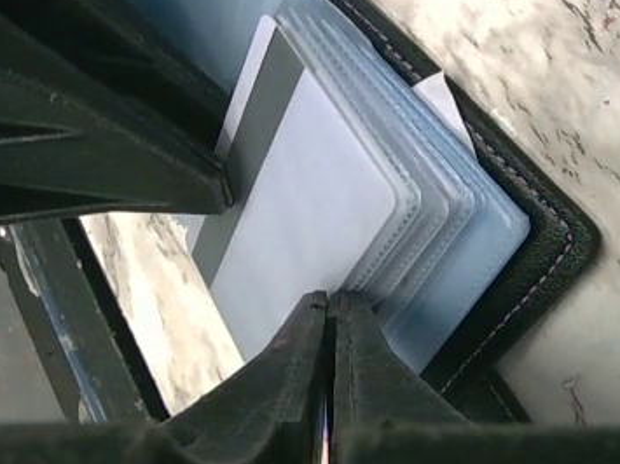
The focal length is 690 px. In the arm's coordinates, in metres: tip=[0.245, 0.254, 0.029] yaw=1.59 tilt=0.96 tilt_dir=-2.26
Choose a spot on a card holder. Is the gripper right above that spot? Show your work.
Card holder: at (558, 252)
Where the gripper would land: (336, 307)
Offset right in the picture ≈ 0.045 m
Offset up in the picture ≈ 0.021 m
Picture right, in the arm's axes = (cos(yaw), sin(yaw)) = (cos(1.59), sin(1.59)) = (-0.019, 1.000)
Picture up, in the arm's axes = (-sin(yaw), cos(yaw)) = (-1.000, -0.019)
Move = offset right · picture right + offset up · picture up = 0.045 · (-0.019, 1.000) + 0.021 · (-1.000, -0.019) = (-0.022, 0.045) m
New position = tip + move = (0.245, 0.254) + (-0.022, 0.045) = (0.223, 0.299) m
Length of the move = √((-0.022)² + 0.045²) = 0.050 m
Lined up (within 0.02 m)? 0.050 ≥ 0.02, so no
